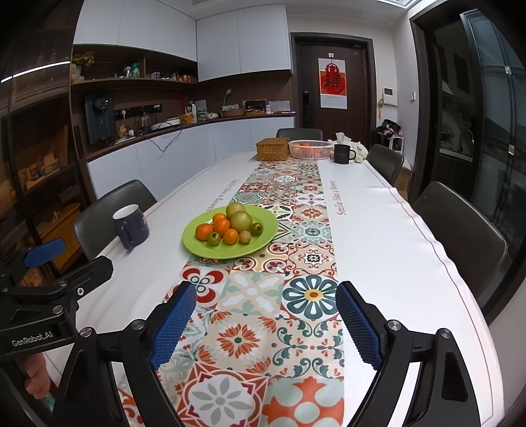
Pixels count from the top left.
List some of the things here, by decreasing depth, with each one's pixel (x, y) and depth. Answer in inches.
- red wall calendar: [333, 83]; 75.3 in
- black chair: [293, 134]; 57.1 in
- woven basket: [271, 149]; 40.2 in
- pink plastic basket: [312, 149]; 40.0 in
- black mug: [341, 154]; 36.9 in
- black chair: [388, 163]; 31.4 in
- green plate: [269, 221]; 18.7 in
- black chair: [94, 228]; 17.9 in
- small green fruit: [256, 229]; 17.2 in
- orange fruit: [221, 226]; 17.1 in
- orange fruit: [202, 231]; 16.7 in
- dark blue mug: [132, 228]; 16.7 in
- orange fruit: [230, 236]; 16.3 in
- small green fruit: [214, 239]; 16.1 in

